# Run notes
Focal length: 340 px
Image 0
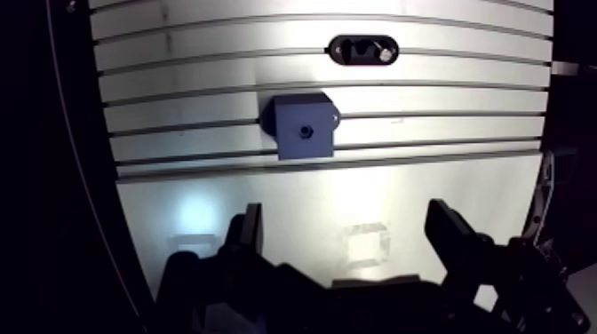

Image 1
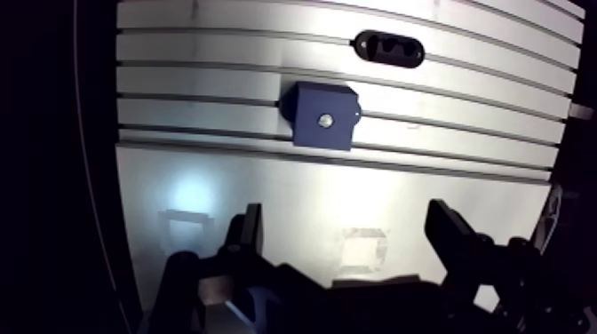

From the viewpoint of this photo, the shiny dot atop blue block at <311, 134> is 0.43 metres away.
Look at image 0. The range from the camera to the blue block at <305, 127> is 0.45 metres.
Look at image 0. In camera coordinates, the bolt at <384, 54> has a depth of 0.43 metres.
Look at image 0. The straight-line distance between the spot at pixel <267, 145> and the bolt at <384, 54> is 0.22 metres.
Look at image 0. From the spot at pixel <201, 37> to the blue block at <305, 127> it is 0.19 metres.
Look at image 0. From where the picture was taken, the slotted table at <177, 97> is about 0.48 metres away.
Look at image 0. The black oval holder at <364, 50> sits 0.44 metres from the camera.
